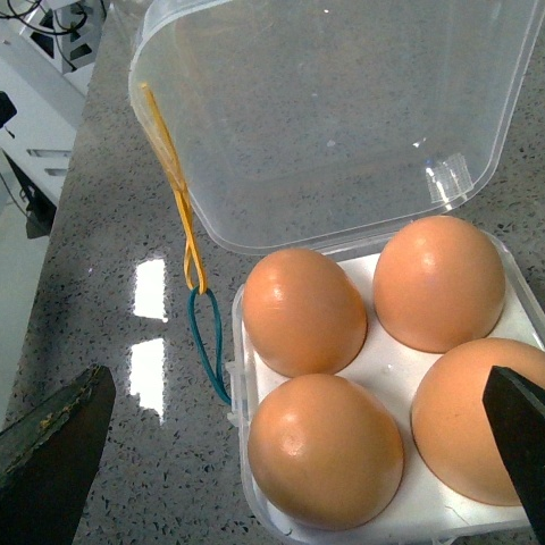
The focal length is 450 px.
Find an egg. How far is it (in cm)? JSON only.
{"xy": [325, 442], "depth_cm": 11.4}
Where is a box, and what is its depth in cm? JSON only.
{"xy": [319, 87], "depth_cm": 13.3}
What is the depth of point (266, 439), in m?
0.120
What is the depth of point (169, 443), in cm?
18.5
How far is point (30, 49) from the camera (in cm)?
112.8
